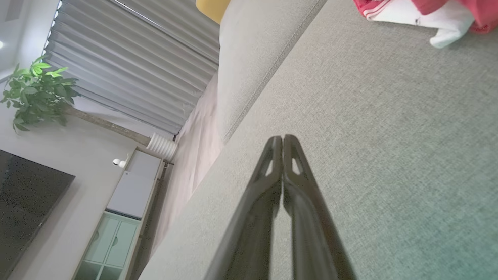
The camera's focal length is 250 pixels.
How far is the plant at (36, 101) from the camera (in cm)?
273.9
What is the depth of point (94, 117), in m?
3.091
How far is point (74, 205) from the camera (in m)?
2.232
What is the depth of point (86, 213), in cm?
225.9
